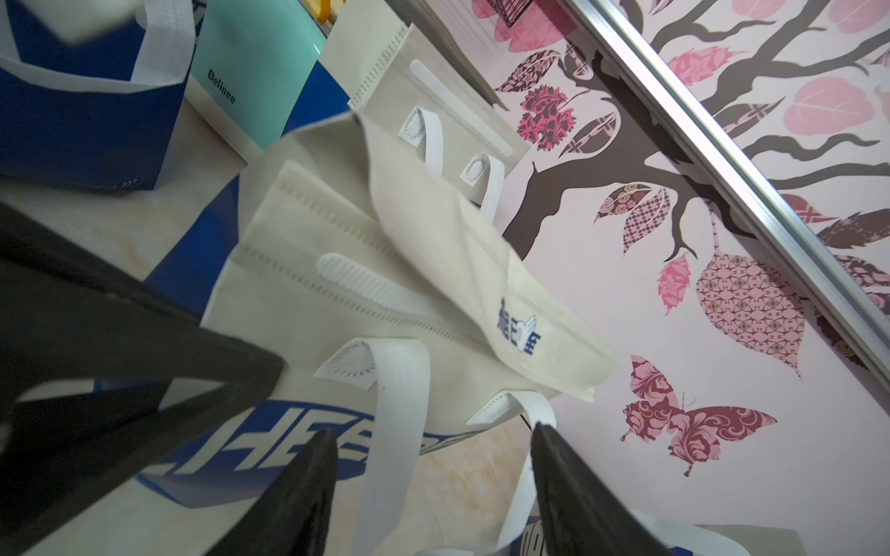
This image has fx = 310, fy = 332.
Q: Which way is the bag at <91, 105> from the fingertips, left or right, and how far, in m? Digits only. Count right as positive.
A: -0.250
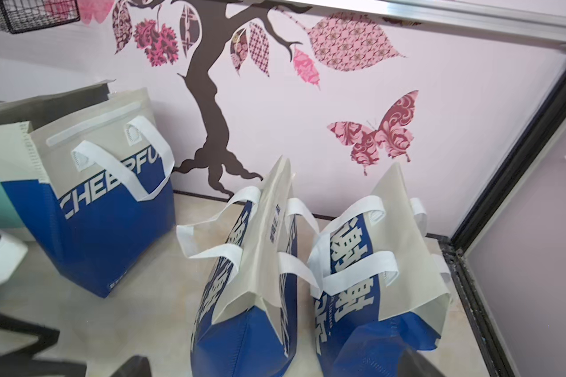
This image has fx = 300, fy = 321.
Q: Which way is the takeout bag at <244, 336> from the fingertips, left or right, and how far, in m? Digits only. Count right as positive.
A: -0.036
